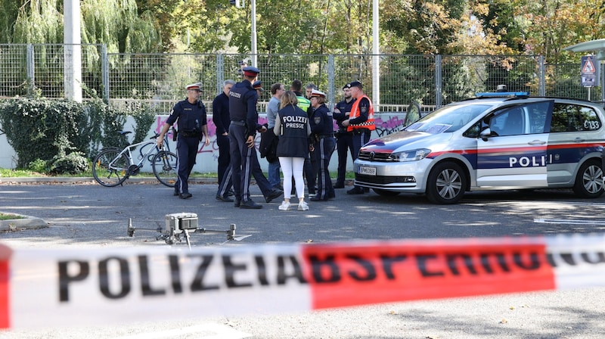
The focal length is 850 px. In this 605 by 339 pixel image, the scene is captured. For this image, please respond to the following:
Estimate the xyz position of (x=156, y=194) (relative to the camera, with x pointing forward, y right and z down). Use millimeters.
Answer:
(14344, -2467, 414)

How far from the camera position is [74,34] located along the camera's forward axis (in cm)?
1983

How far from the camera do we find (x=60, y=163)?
18047 millimetres

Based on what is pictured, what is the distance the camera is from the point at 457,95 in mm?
19625

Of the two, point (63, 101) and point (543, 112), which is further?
point (63, 101)

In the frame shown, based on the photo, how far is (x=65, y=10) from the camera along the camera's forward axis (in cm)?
1973

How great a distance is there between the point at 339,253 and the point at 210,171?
1598 cm

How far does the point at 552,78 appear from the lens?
70.0ft

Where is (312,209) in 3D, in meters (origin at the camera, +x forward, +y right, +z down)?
(12.19, 0.15, 0.57)

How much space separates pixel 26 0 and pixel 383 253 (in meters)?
25.6

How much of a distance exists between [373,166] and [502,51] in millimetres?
24718

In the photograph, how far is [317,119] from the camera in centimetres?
1292

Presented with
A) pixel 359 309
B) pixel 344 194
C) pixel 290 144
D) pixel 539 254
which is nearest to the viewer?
pixel 539 254

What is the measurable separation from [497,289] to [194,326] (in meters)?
2.72

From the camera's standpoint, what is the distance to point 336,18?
40.2 metres

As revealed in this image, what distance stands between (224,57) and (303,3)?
71.4 feet

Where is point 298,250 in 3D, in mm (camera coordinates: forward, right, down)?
(3383, -17, 323)

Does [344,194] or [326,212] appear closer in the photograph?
[326,212]

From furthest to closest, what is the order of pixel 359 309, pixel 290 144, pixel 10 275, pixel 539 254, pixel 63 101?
1. pixel 63 101
2. pixel 290 144
3. pixel 359 309
4. pixel 539 254
5. pixel 10 275

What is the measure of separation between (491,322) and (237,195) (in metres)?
6.97

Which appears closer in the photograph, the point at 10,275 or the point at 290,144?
the point at 10,275

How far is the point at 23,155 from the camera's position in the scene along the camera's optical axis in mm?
18641

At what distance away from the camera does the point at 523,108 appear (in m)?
13.2
